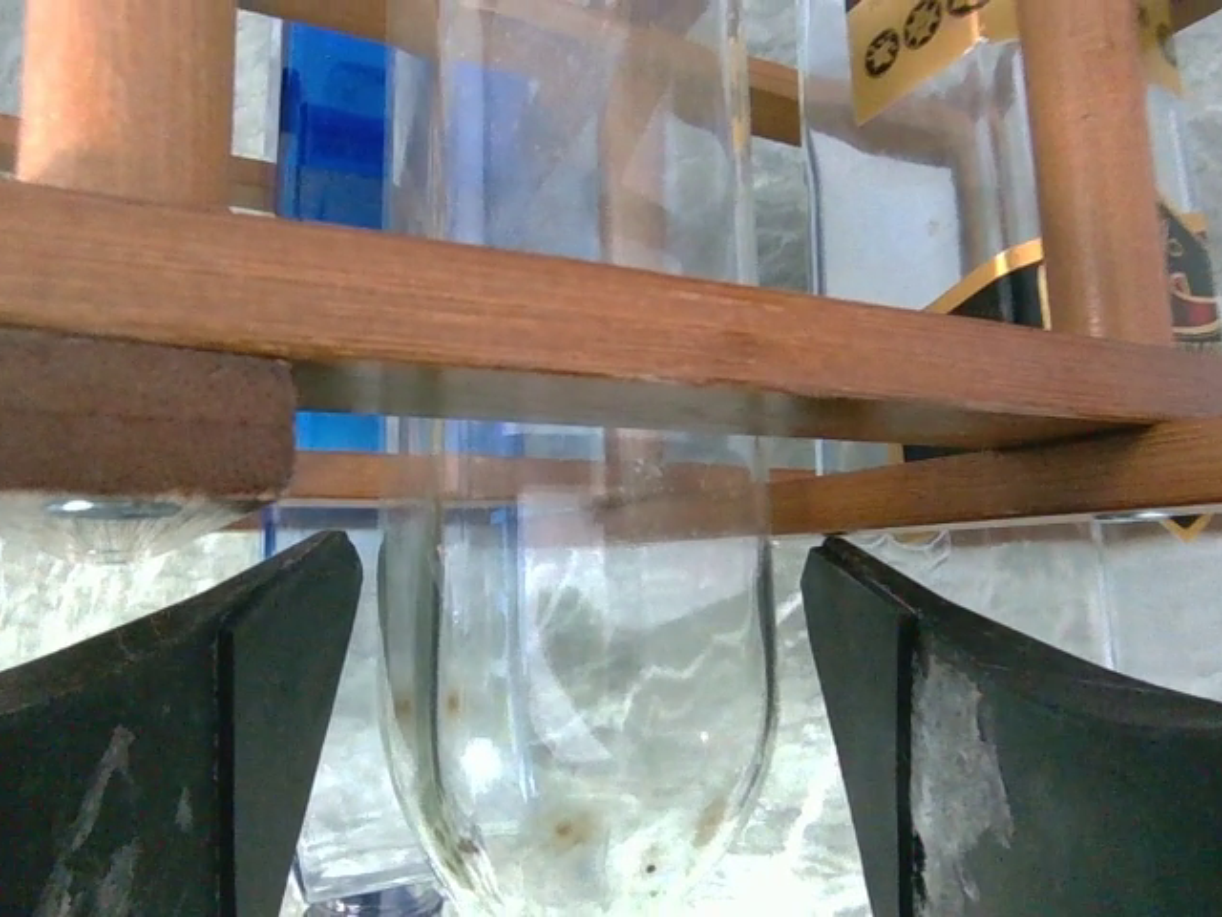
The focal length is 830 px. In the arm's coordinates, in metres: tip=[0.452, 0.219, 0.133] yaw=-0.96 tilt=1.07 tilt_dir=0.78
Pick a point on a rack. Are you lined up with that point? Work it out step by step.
Rack: pixel (100, 249)
Where the gripper would land if lowered straight down: (580, 558)
Gap right in the image ≈ 0.010 m (measured in the arm's xy plane; from this camera angle, the point appears left of the landing spot)
Gap up in the image ≈ 0.013 m
Image right, in the arm's axes = (cos(yaw), sin(yaw)) = (cos(-0.96), sin(-0.96)) = (0.574, -0.819)
Image up, in the arm's axes = (-sin(yaw), cos(yaw)) = (0.819, 0.574)
Move = gap right × image right + gap up × image up = 0.010 × (0.574, -0.819) + 0.013 × (0.819, 0.574) = (0.016, -0.001) m
Goal = tip + move = (0.452, 0.219) + (0.016, -0.001) = (0.468, 0.218) m
Distance to move = √(0.016² + (-0.001)²) = 0.016 m
Lined up (within 0.02 m)? 0.016 < 0.02, so yes
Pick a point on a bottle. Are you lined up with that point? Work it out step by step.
Bottle: pixel (927, 220)
Where the gripper would land if lowered straight down: (580, 558)
Gap right in the image ≈ 0.064 m
Gap up in the image ≈ 0.065 m
Image right, in the arm's axes = (cos(yaw), sin(yaw)) = (cos(-0.96), sin(-0.96)) = (0.574, -0.819)
Image up, in the arm's axes = (-sin(yaw), cos(yaw)) = (0.819, 0.574)
Move = gap right × image right + gap up × image up = 0.064 × (0.574, -0.819) + 0.065 × (0.819, 0.574) = (0.090, -0.015) m
Goal = tip + move = (0.452, 0.219) + (0.090, -0.015) = (0.542, 0.204) m
Distance to move = √(0.090² + (-0.015)²) = 0.091 m
Lined up (within 0.02 m)? 0.091 ≥ 0.02, so no
